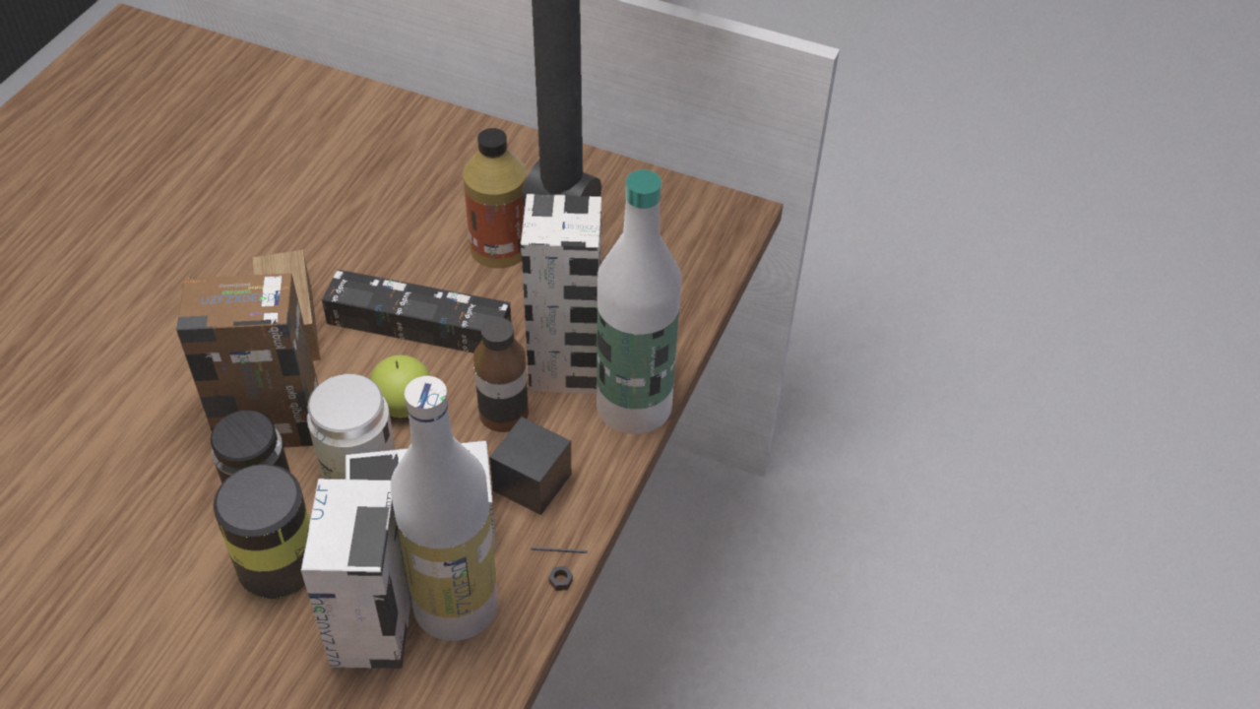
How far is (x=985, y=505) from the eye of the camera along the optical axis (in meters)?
2.110

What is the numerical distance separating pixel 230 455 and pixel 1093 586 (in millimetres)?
1348

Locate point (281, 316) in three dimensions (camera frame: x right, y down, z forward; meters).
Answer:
(-0.307, -0.033, 1.197)

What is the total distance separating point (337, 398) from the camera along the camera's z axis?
1238 mm

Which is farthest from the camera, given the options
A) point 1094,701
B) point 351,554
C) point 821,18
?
point 821,18

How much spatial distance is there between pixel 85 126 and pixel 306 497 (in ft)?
2.068

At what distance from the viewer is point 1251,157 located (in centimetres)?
265.8

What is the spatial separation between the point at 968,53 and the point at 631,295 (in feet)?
6.182

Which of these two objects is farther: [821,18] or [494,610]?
[821,18]

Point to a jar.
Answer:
[347,421]

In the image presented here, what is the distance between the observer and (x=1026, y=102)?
2749 millimetres

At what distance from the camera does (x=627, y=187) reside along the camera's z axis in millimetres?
1139

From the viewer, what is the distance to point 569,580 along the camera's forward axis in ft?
4.021

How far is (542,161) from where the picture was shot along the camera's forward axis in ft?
4.318

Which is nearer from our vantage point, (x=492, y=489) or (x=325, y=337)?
(x=492, y=489)

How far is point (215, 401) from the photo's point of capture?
1.262 meters

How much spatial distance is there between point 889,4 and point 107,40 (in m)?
1.771

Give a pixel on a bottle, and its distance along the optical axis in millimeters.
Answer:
[638,316], 1214 millimeters

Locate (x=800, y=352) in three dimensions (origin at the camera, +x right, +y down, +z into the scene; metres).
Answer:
(0.289, -0.004, 2.304)
